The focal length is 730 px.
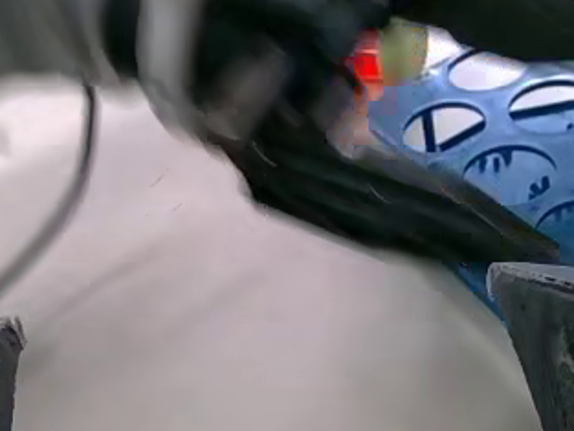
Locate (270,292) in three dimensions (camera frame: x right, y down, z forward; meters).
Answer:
(-0.007, 0.032, 0.294)

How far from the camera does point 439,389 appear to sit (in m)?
0.247

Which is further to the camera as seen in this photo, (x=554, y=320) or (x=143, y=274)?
(x=143, y=274)

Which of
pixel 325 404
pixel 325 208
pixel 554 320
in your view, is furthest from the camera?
pixel 325 404

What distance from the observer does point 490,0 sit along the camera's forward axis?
21.5 centimetres

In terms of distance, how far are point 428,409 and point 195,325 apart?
0.097 meters

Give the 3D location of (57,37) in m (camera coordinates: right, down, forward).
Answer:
(-0.071, -0.055, 0.223)

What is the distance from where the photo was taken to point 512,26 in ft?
0.704

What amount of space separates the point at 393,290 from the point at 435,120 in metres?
0.068

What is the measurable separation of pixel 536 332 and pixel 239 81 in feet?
0.395

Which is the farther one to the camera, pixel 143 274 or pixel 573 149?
pixel 143 274

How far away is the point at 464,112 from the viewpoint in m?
0.252

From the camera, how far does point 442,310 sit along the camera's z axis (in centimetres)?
27.4

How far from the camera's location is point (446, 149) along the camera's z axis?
246 mm

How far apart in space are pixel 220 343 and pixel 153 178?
0.120 metres

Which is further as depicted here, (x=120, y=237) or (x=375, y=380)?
(x=120, y=237)

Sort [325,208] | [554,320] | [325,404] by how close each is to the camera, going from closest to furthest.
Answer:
[554,320] → [325,208] → [325,404]

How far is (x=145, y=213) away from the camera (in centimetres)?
34.8

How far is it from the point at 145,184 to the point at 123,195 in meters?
0.012

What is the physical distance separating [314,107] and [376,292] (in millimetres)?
104

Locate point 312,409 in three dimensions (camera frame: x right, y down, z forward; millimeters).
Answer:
(9, 67, 249)

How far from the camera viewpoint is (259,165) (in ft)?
0.663

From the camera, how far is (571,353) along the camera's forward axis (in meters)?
0.084
